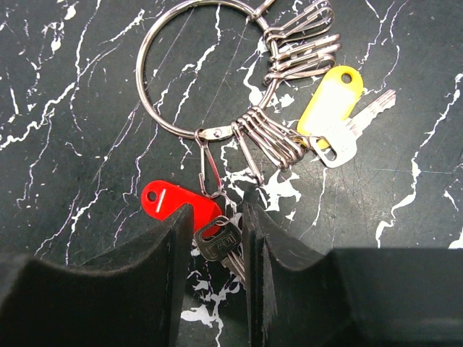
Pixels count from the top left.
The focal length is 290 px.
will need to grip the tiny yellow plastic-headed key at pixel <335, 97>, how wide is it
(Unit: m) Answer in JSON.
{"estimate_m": 0.022}

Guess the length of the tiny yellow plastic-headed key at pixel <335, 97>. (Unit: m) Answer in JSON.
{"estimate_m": 0.040}

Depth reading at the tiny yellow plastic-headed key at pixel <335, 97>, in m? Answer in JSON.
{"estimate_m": 0.152}

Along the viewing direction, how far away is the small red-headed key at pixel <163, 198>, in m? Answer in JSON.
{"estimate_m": 0.161}

